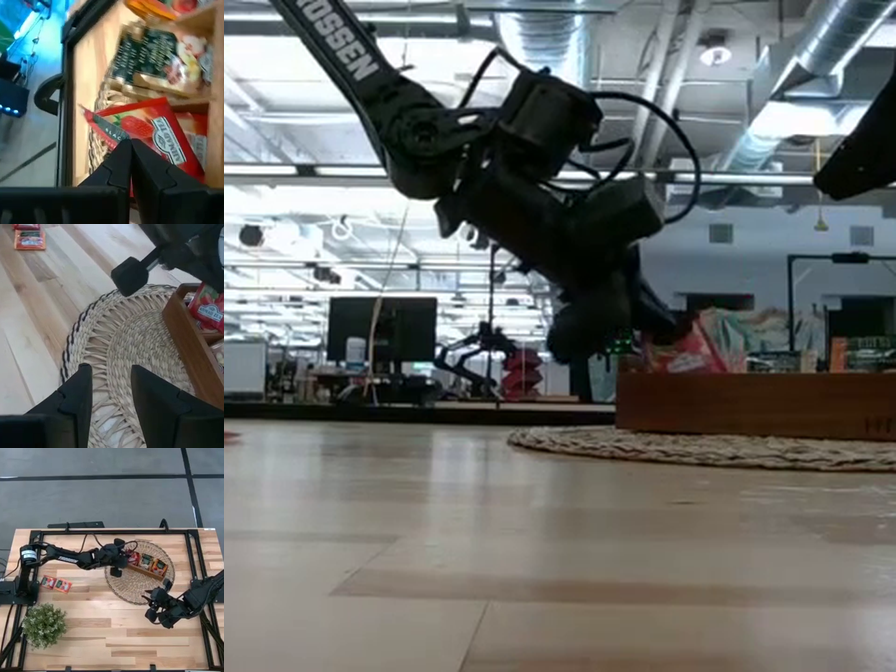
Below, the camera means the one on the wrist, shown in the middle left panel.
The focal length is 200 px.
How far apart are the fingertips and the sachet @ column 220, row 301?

22.9 centimetres

